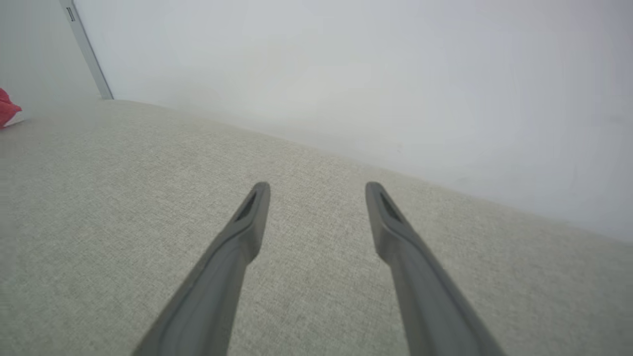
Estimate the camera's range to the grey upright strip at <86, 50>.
roughly 72.8 centimeters
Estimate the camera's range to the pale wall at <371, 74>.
roughly 41.3 centimeters
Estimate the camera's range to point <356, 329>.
roughly 14.0 centimeters
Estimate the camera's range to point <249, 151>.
roughly 31.4 centimeters
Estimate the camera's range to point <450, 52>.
roughly 34.8 centimeters
